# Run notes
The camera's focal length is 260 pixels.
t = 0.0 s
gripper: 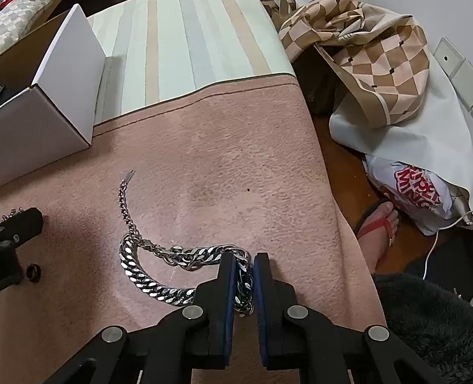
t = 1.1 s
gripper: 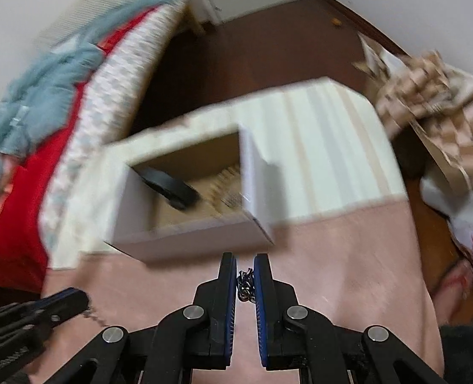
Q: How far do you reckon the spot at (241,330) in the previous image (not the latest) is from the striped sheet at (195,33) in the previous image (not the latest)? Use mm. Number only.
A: 237
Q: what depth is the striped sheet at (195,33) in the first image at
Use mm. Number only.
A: 208
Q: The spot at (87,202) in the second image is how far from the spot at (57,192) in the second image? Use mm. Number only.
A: 120
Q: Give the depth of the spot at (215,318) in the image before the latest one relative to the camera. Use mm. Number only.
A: 75
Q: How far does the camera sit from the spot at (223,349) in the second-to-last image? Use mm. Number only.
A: 63
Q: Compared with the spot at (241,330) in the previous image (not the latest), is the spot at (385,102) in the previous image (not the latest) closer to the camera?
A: No.
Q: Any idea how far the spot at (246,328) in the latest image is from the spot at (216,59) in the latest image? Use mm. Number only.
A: 1629
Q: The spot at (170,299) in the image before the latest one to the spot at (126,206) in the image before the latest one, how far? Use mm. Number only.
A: 62
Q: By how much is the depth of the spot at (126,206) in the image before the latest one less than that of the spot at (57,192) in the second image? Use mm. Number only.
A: 332
